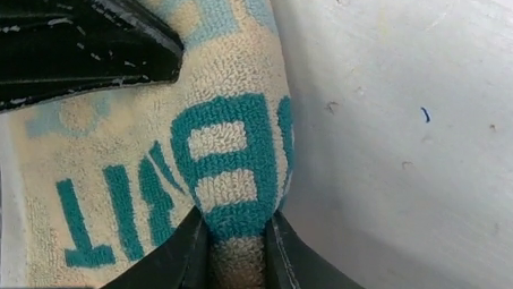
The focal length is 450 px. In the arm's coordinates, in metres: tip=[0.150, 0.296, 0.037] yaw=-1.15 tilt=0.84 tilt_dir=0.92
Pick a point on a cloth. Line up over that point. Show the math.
Cloth: at (105, 169)
Where the gripper would land: (273, 197)
Offset right in the image ≈ -0.058 m
Offset up in the image ≈ 0.011 m
Image right, in the arm's axes = (cos(yaw), sin(yaw)) = (cos(-1.15), sin(-1.15)) = (0.408, -0.913)
Image up, in the arm's axes = (-sin(yaw), cos(yaw)) = (0.913, 0.408)
Move = offset right * image right + offset up * image up = -0.058 * (0.408, -0.913) + 0.011 * (0.913, 0.408) = (-0.014, 0.057) m
Goal = tip + move = (0.150, 0.296) + (-0.014, 0.057) = (0.136, 0.353) m
Distance to move = sqrt((-0.014)^2 + 0.057^2) = 0.059 m
Lined up before moving (within 0.02 m)? 0.059 >= 0.02, so no
